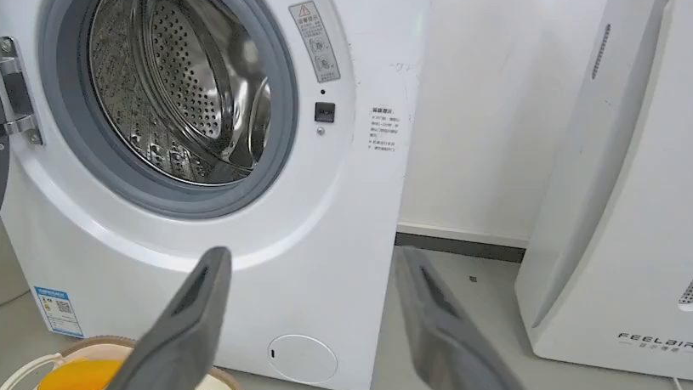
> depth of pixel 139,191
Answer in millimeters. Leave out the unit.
579
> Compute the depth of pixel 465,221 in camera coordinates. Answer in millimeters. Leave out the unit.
1061
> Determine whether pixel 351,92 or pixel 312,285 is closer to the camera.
pixel 351,92
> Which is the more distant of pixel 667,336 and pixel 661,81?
pixel 667,336
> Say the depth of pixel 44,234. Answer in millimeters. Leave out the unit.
613
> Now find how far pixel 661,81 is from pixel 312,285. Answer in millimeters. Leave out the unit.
510
